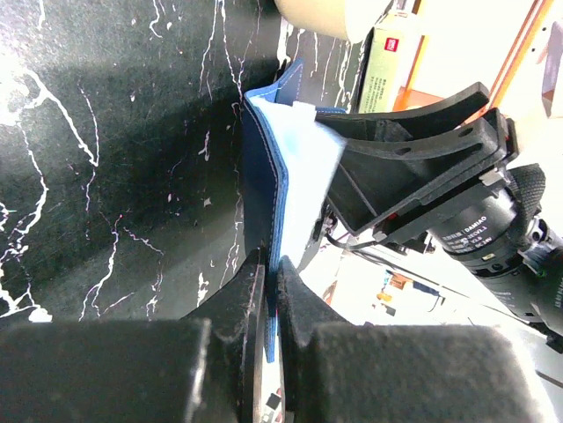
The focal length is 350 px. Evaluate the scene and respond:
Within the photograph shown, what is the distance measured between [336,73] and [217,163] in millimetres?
177

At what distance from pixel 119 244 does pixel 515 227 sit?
0.22m

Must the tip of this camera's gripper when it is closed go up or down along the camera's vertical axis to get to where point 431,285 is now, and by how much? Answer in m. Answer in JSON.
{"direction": "down", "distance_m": 0.155}

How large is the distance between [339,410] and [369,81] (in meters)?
0.41

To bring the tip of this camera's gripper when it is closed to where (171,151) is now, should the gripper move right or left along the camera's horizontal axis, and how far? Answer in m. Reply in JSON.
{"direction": "left", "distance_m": 0.043}

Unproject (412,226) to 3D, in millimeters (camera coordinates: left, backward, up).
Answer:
(-86, -216, -8)

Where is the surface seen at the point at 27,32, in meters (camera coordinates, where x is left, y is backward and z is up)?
(0.062, -0.085, 0.045)

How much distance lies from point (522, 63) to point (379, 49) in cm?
29.0

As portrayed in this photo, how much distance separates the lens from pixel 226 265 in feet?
0.83

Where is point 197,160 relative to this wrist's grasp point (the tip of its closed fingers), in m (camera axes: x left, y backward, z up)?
(0.037, -0.021, 0.045)

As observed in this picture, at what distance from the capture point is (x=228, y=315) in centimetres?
8.0

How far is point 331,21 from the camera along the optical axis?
157 millimetres

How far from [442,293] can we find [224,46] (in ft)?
2.77

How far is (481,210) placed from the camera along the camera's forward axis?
0.20 metres

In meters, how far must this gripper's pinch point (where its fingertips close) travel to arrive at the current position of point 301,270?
0.36

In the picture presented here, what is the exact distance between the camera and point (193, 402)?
1.29 inches

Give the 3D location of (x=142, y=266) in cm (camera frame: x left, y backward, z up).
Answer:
(6.3, -16.4, -2.5)

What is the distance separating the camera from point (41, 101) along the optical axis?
0.09 meters

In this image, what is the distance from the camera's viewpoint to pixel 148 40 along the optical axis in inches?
4.61

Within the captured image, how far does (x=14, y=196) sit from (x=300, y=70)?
0.18 m

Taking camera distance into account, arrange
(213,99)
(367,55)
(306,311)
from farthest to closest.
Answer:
1. (367,55)
2. (213,99)
3. (306,311)

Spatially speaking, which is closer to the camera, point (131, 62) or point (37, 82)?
point (37, 82)

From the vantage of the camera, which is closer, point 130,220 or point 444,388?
point 444,388

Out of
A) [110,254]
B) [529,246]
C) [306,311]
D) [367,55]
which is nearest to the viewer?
[306,311]

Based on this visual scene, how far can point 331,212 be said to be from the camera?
0.50 meters

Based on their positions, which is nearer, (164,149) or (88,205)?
(88,205)

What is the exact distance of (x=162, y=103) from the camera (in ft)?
0.44
